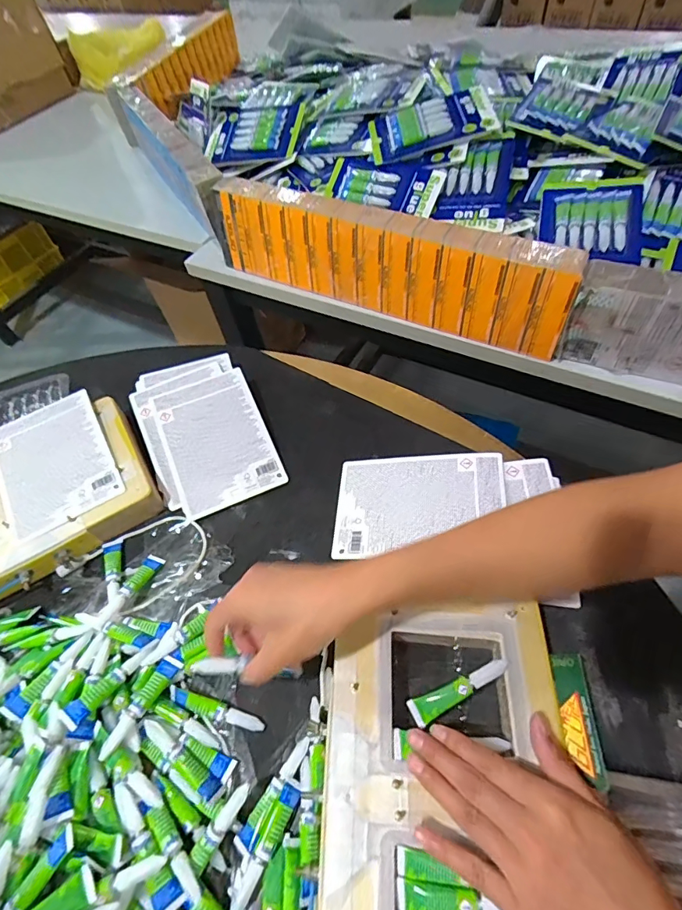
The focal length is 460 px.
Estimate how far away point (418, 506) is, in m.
0.46
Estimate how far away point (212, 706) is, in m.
0.38
